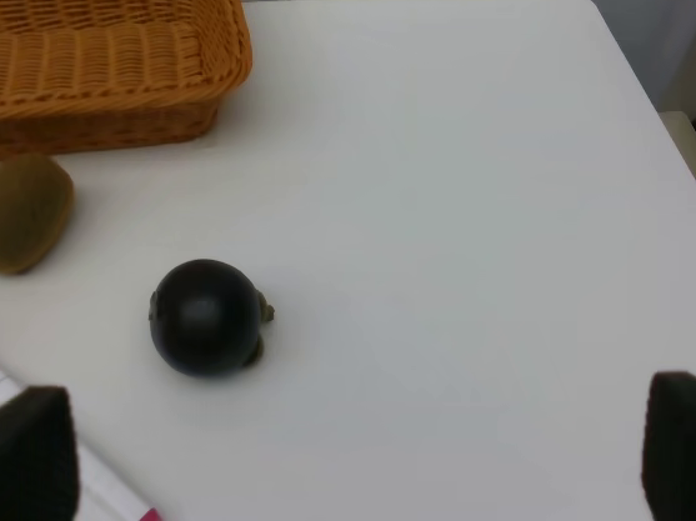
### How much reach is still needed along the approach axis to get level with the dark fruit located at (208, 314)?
0.241 m

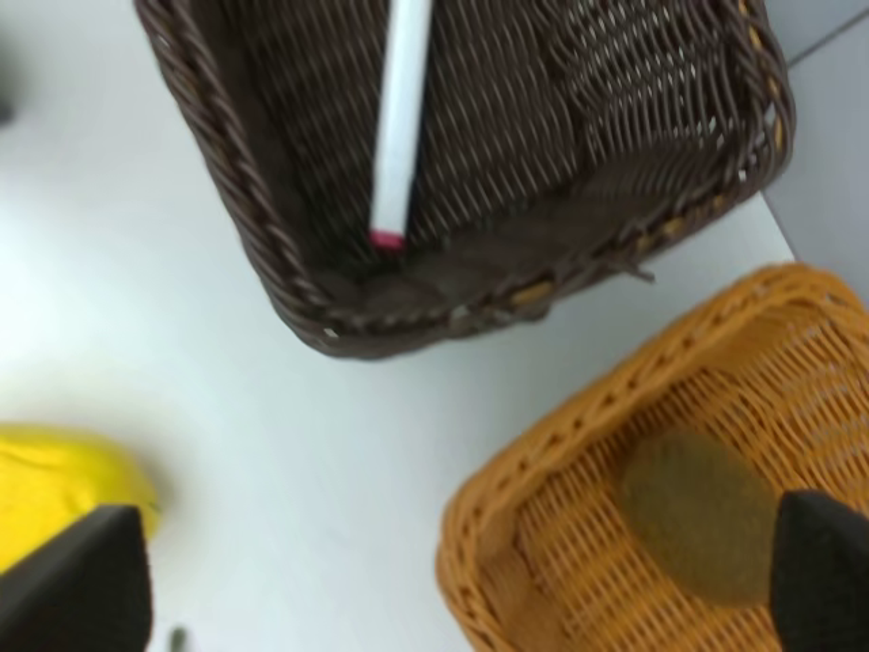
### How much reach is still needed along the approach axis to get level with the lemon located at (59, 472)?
0.135 m

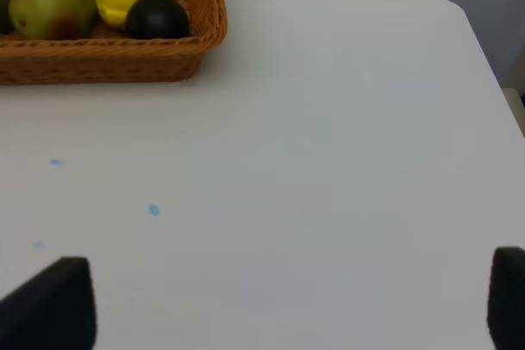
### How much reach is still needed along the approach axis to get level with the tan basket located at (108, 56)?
0.374 m

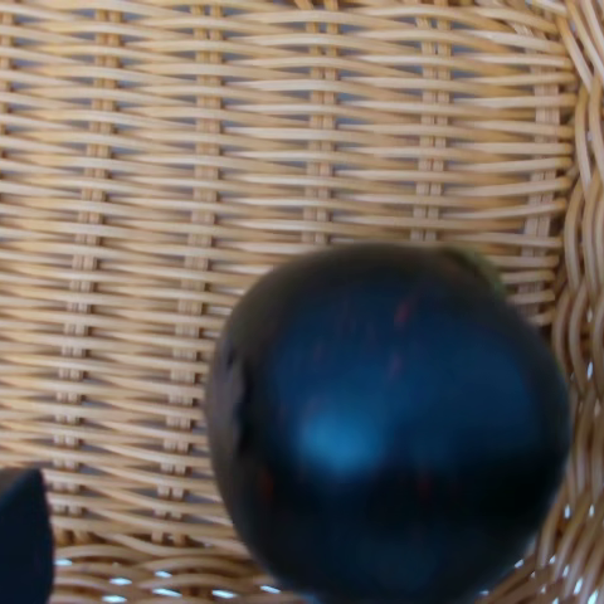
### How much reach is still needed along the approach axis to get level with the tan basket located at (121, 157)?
0.080 m

